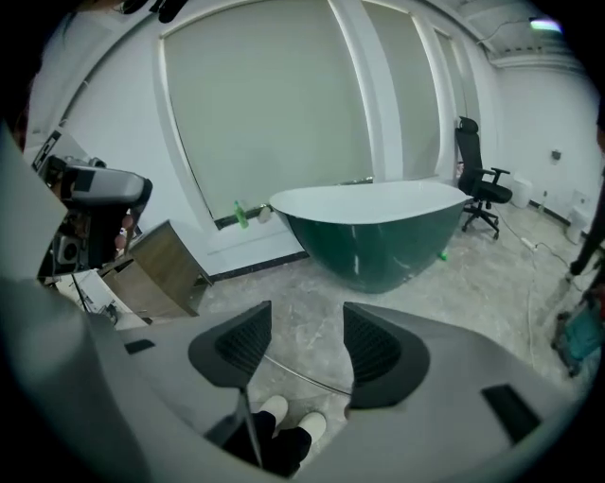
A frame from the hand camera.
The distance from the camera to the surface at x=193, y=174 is 0.981 m.
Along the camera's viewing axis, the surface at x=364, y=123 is 0.970 m out.
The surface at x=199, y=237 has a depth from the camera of 1.094 m.
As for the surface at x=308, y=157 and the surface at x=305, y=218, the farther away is the surface at x=308, y=157.
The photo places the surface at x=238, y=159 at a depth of 0.998 m.
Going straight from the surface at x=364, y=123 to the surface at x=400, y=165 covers 0.508 m.
